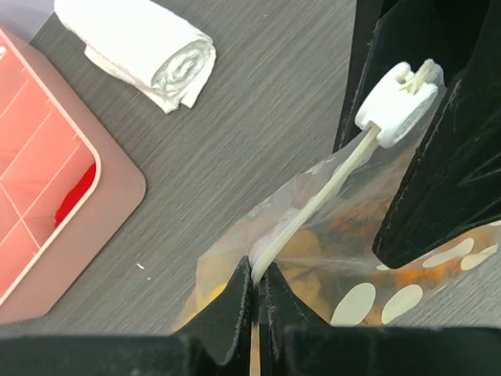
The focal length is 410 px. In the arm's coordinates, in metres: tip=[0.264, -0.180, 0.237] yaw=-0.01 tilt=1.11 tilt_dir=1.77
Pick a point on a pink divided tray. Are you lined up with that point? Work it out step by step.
Pink divided tray: pixel (8, 265)
Spot straight below the gripper: (259, 266)
Offset right in the image ≈ -0.377 m
Offset up in the image ≈ 0.022 m
Image right, in the arm's axes = (cos(yaw), sin(yaw)) = (cos(-0.01), sin(-0.01)) = (1.000, -0.010)
Image up, in the arm's axes = (-sin(yaw), cos(yaw)) = (0.010, 1.000)
Move = offset right · image right + offset up · image up = -0.377 · (1.000, -0.010) + 0.022 · (0.010, 1.000) = (-0.377, 0.026) m
Goal = tip + move = (0.264, -0.180) + (-0.377, 0.026) = (-0.113, -0.154) m
Distance to move = √((-0.377)² + 0.026²) = 0.378 m
Lined up (within 0.02 m)? 0.378 ≥ 0.02, so no
